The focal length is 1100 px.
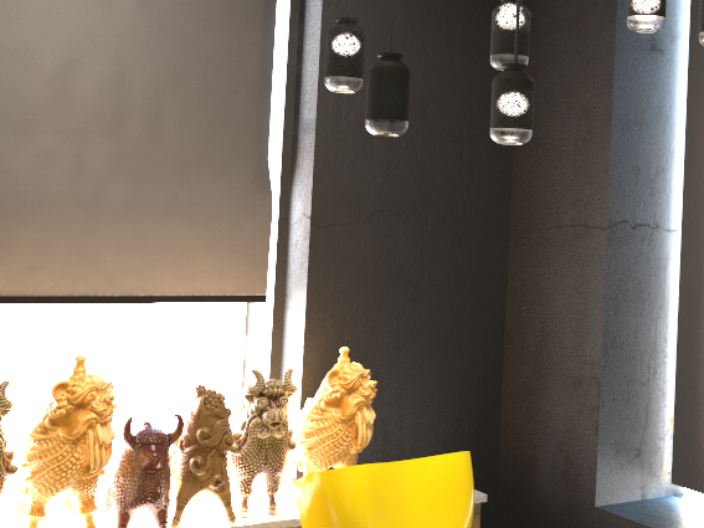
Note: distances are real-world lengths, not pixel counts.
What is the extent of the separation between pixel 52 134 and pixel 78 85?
229 mm

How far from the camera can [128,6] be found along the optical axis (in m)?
4.55

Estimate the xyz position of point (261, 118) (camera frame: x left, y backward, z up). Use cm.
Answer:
(41, -491, 65)

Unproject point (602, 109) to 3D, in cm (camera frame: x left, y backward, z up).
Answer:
(-112, -480, 68)

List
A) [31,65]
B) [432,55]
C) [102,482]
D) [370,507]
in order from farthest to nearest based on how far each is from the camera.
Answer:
[432,55] > [102,482] > [31,65] > [370,507]

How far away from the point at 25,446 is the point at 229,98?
171 cm

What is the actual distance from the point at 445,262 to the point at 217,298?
3.56 ft

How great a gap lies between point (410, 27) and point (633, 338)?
1.74 metres

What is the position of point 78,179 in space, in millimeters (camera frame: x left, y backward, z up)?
(1106, -4501, 346)

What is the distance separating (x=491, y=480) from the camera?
5419 millimetres

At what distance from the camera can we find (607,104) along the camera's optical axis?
4.78 metres

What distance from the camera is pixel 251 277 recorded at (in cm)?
493

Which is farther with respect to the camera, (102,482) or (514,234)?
(514,234)

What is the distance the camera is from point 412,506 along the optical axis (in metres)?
3.91

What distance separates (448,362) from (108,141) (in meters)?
1.88

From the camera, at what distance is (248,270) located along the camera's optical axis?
492cm

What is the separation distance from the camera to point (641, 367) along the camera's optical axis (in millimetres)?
4940

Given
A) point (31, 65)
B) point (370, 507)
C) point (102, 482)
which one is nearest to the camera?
point (370, 507)

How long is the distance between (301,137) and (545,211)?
47.6 inches

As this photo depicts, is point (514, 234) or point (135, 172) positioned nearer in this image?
point (135, 172)

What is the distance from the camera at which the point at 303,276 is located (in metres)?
4.85

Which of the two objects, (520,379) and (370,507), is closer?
(370,507)

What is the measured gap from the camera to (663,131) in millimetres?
4919
